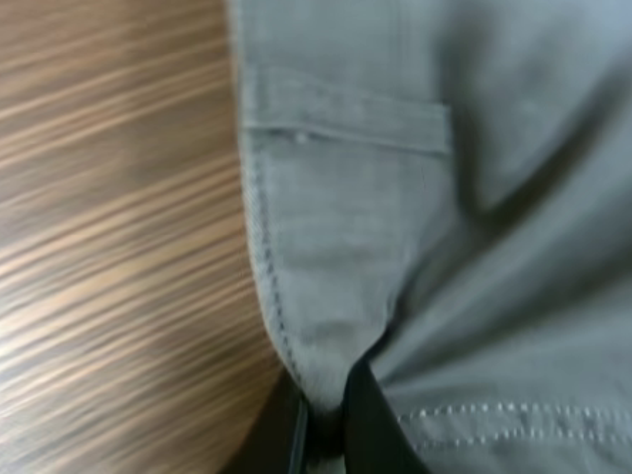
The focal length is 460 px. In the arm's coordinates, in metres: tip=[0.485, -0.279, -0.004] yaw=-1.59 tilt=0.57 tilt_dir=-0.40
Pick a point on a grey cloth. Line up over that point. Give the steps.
Grey cloth: at (514, 116)
Spot straight below the gripper: (324, 379)
Offset right in the picture ≈ 0.045 m
Offset up in the picture ≈ 0.060 m
Picture right, in the arm's axes = (cos(yaw), sin(yaw)) = (cos(-1.59), sin(-1.59)) = (-0.019, -1.000)
Picture up, in the arm's axes = (-sin(yaw), cos(yaw)) = (1.000, -0.019)
Move = offset right × picture right + offset up × picture up = 0.045 × (-0.019, -1.000) + 0.060 × (1.000, -0.019) = (0.059, -0.046) m
New position = tip + move = (0.485, -0.279) + (0.059, -0.046) = (0.544, -0.325) m
Length of the move = √(0.059² + (-0.046)²) = 0.075 m
Lined up before the move (within 0.02 m)? 0.075 ≥ 0.02, so no
